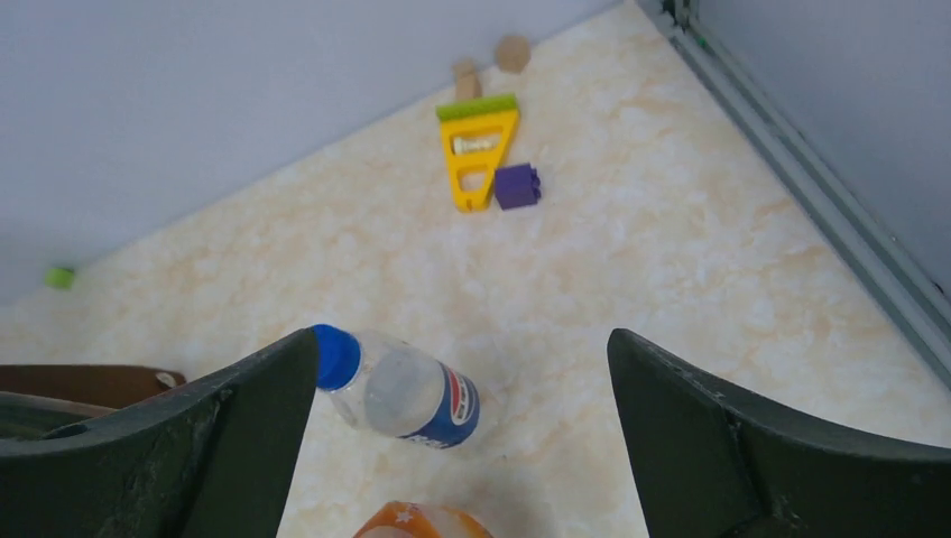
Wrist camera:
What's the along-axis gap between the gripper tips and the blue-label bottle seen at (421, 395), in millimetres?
50 mm
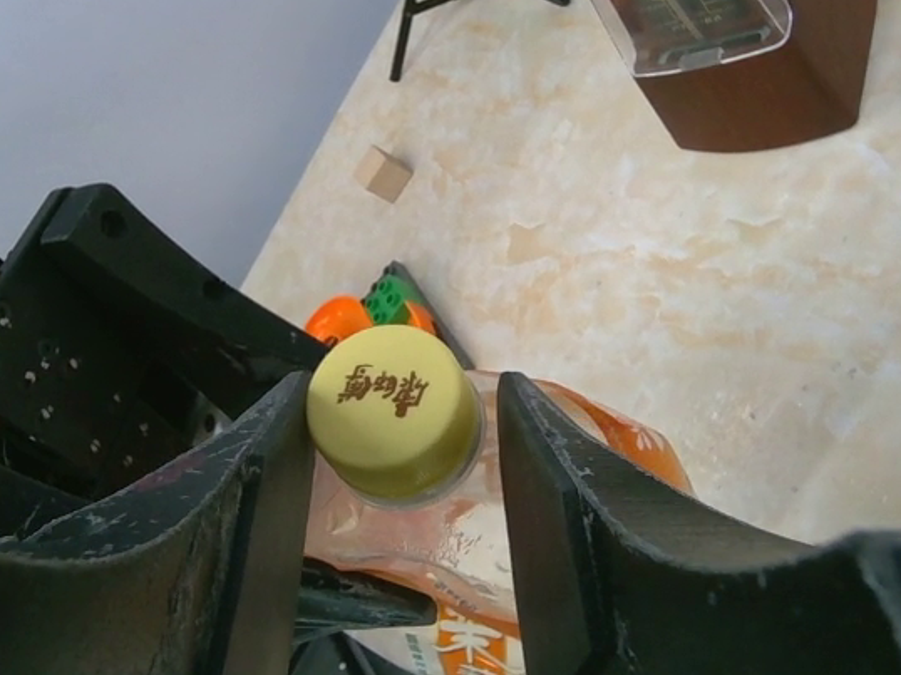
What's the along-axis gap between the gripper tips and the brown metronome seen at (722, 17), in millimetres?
207 mm
